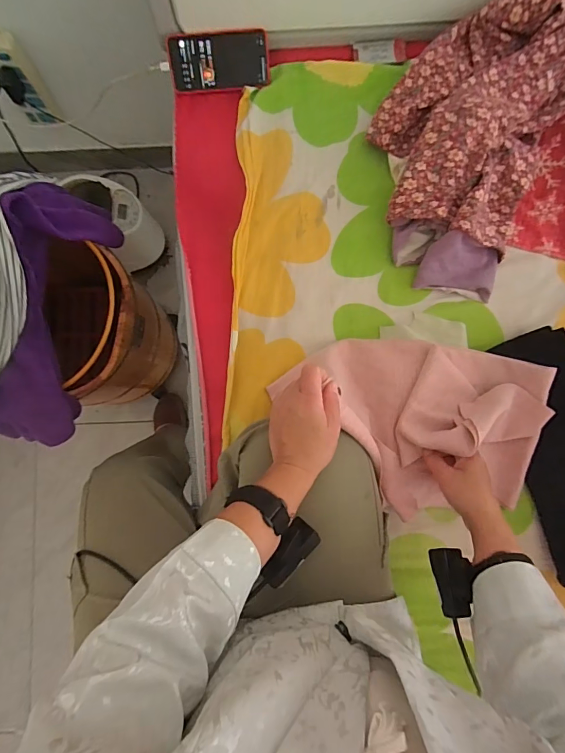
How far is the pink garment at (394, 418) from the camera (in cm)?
53.1
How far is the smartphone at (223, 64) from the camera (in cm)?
63.5
